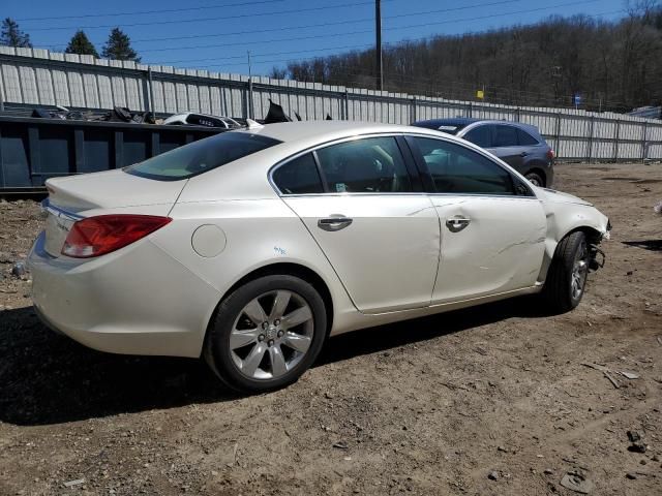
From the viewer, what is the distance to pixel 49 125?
8133 millimetres

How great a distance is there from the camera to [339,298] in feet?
11.3

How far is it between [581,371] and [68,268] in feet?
10.5

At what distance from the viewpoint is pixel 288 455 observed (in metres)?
2.76

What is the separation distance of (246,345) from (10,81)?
14.8 metres

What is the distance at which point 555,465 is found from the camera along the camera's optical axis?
8.96 ft

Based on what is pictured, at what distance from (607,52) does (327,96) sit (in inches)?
2704

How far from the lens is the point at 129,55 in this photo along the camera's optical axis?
79.9 meters

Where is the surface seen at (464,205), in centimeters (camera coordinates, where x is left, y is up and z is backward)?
(-94, 30, -400)

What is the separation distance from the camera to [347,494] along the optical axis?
8.13 feet

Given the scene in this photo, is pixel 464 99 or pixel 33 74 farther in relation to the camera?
pixel 464 99

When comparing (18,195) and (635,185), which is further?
(635,185)

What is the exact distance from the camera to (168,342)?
296 cm

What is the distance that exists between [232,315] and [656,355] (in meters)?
3.04

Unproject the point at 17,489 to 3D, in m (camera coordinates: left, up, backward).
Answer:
(1.33, -1.02, -2.42)

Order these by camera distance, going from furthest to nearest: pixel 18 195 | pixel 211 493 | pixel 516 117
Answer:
pixel 516 117 > pixel 18 195 > pixel 211 493

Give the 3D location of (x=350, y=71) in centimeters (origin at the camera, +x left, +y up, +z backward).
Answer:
(-92, 849, -2756)

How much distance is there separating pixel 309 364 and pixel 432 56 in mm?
58840

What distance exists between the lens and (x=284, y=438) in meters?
2.89

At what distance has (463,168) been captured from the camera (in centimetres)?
421

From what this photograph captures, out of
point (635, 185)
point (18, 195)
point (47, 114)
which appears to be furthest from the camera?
point (635, 185)

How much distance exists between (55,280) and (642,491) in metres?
2.96

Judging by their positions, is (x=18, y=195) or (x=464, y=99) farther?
(x=464, y=99)
